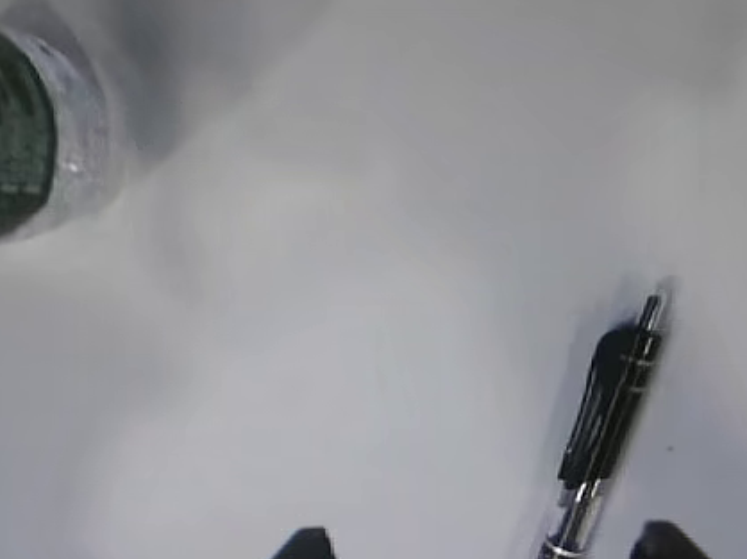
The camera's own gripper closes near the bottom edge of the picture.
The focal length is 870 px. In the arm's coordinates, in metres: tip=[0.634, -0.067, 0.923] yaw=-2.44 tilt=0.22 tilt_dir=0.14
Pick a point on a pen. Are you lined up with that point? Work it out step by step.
Pen: pixel (626, 356)
Where the gripper would land: (554, 318)
Offset right in the image ≈ 0.020 m
Offset up in the image ≈ -0.008 m
Image right, in the arm's axes = (cos(yaw), sin(yaw)) = (cos(-2.44), sin(-2.44)) = (-0.764, -0.645)
Image up, in the arm's axes = (-sin(yaw), cos(yaw)) = (0.645, -0.764)
Move = offset right · image right + offset up · image up = 0.020 · (-0.764, -0.645) + (-0.008) · (0.645, -0.764) = (-0.020, -0.007) m
New position = tip + move = (0.634, -0.067) + (-0.020, -0.007) = (0.614, -0.074) m
Distance to move = √((-0.020)² + (-0.007)²) = 0.021 m
Lined up (within 0.02 m)? 0.021 ≥ 0.02, so no
